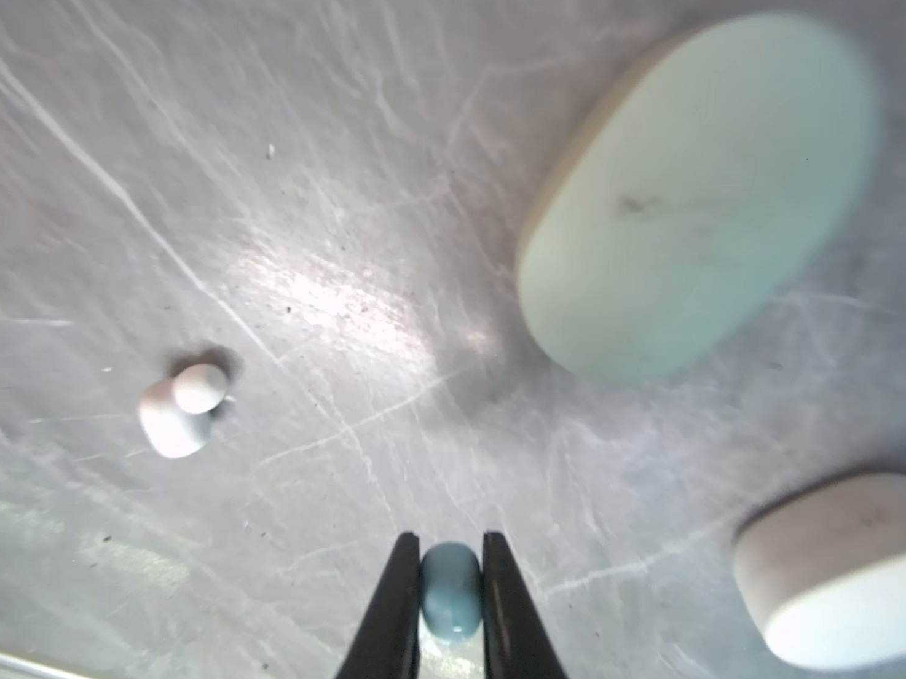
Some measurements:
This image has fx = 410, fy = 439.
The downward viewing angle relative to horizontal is 59 degrees.
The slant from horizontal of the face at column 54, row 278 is 0 degrees.
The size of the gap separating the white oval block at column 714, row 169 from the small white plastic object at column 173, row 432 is 95 mm.
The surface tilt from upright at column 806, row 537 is 3 degrees.
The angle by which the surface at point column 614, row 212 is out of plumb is 84 degrees.
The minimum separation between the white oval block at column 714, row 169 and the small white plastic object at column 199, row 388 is 86 mm.
